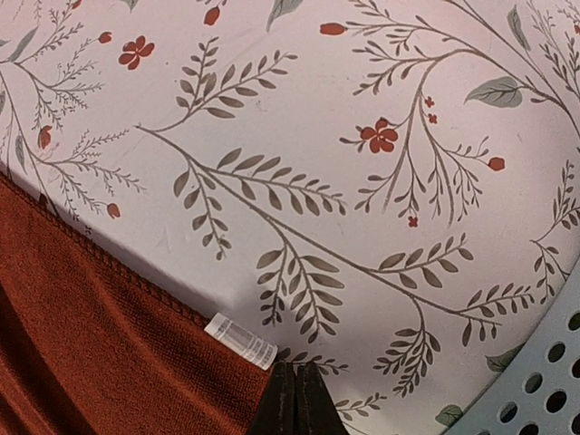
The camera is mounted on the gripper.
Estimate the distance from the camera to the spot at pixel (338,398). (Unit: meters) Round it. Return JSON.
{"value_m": 0.11}
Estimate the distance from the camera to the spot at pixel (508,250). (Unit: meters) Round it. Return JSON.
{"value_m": 0.10}
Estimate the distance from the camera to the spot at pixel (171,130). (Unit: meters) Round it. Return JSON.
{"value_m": 0.11}
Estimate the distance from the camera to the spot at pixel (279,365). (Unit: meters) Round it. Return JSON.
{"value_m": 0.09}
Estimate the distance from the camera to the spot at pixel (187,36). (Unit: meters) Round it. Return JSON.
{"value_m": 0.11}
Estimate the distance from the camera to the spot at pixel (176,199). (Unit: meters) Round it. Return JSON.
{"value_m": 0.11}
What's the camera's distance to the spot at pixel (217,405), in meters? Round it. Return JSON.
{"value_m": 0.10}
